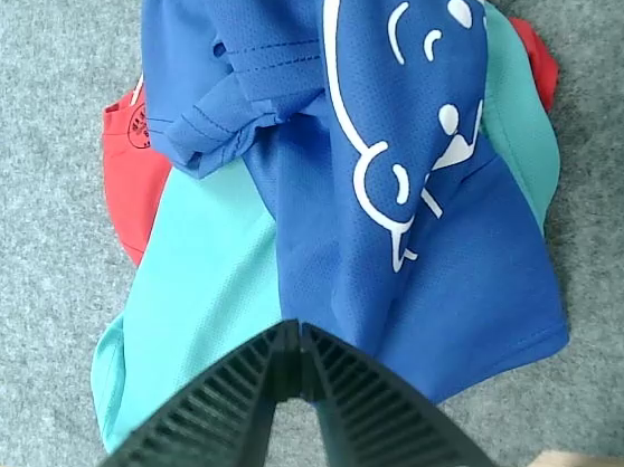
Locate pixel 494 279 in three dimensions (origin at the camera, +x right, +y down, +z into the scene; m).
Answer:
(0.075, 0.019, 0.203)

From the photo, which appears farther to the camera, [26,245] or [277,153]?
[26,245]

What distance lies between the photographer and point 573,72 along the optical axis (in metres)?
0.237

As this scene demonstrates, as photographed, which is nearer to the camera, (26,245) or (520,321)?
(520,321)

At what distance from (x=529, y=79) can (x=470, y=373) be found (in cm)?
12.7

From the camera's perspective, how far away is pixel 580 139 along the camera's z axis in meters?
0.236

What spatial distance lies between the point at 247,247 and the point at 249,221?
12 mm

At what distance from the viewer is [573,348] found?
237 millimetres

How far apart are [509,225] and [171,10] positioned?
0.606 feet

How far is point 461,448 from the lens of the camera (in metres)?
0.082

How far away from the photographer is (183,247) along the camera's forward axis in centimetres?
25.7

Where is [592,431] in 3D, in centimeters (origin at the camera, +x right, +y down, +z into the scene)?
(13.2, 9.4, 23.2)

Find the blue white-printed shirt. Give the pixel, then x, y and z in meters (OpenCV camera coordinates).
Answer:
[443, 291], at (0.052, 0.023, 0.199)

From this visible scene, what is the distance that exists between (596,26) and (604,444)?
0.640 feet

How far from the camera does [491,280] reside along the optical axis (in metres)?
0.203

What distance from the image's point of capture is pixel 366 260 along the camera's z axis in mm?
157

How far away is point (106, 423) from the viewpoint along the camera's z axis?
30.4 centimetres
